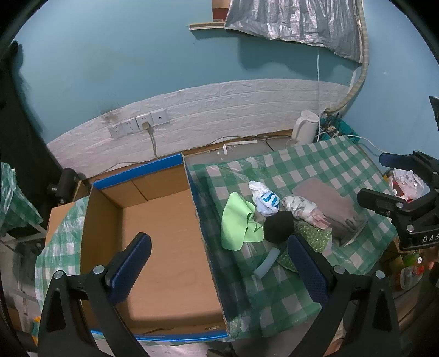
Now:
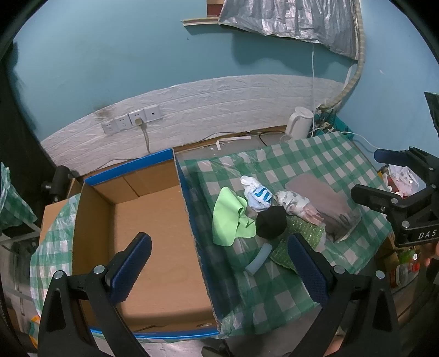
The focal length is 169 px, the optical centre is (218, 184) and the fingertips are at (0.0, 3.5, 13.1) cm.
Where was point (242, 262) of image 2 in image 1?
[251, 266]
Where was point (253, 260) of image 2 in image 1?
[260, 264]
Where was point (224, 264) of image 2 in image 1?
[233, 268]
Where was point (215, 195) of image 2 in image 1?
[224, 200]
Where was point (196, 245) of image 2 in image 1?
[207, 249]
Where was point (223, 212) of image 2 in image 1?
[231, 217]
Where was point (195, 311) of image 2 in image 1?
[203, 314]
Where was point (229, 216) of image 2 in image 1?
[238, 221]
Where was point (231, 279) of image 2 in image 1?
[239, 283]
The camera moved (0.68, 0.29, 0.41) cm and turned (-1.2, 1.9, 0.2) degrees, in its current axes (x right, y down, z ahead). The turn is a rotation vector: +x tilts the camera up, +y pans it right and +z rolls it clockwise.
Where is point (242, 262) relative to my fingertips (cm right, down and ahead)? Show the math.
In image 1: (251, 266)
Lens distortion: too large to triangulate
Depth ≈ 27.6 cm
Right of the camera ≈ 4.4 cm
Down from the camera ≈ 13.8 cm
Offset = (right, down, depth) − fingertips = (4.4, 13.8, 27.6) − (0.0, 3.5, 13.1) = (4.4, 10.3, 14.5) cm
If I closed now, would that point be between the fingertips? no
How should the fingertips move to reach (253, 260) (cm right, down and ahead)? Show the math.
In image 1: (260, 264)
Lens distortion: too large to triangulate
Depth ≈ 27.3 cm
Right of the camera ≈ 6.2 cm
Down from the camera ≈ 13.4 cm
Offset = (right, down, depth) − fingertips = (6.2, 13.4, 27.3) − (0.0, 3.5, 13.1) = (6.2, 9.9, 14.2) cm
If I closed now, would that point be between the fingertips? no
